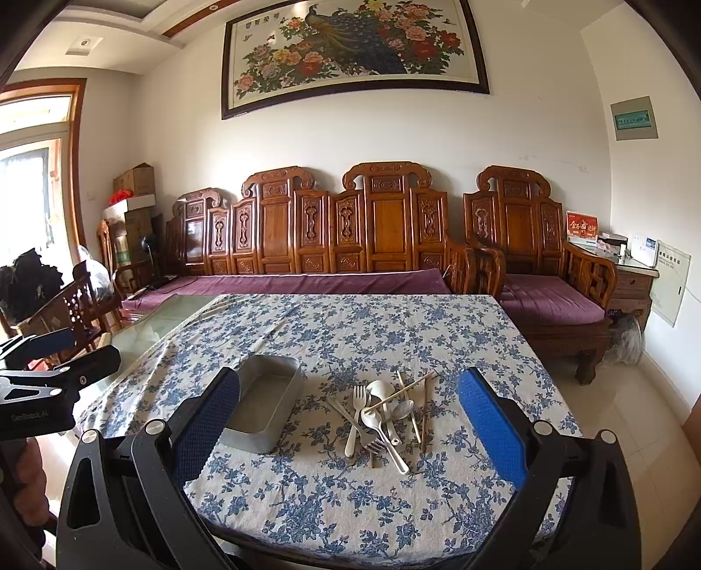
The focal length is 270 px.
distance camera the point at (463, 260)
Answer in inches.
42.5 in
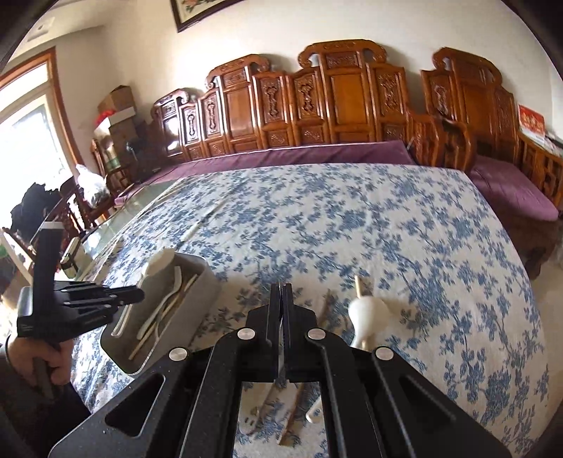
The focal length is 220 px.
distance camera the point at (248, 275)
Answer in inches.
13.4 in
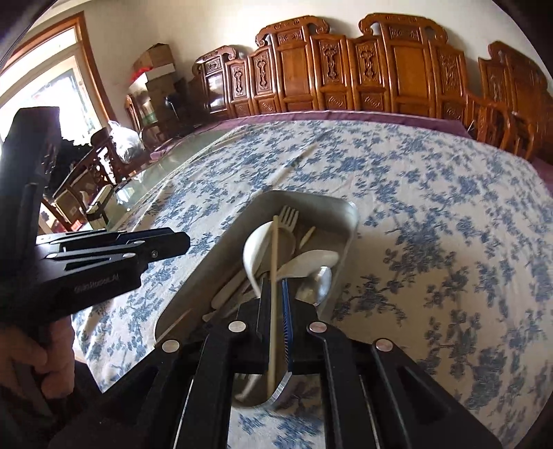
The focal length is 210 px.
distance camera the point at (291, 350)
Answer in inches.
2.8 in
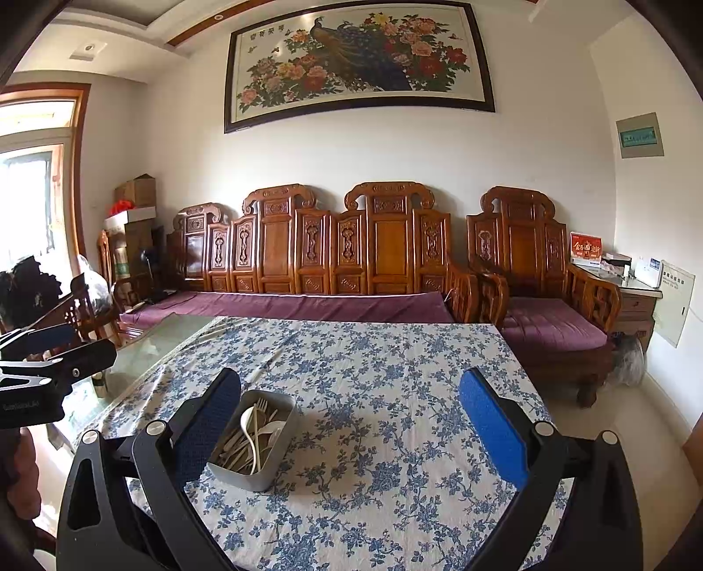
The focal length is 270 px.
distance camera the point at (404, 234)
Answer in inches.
58.7 in
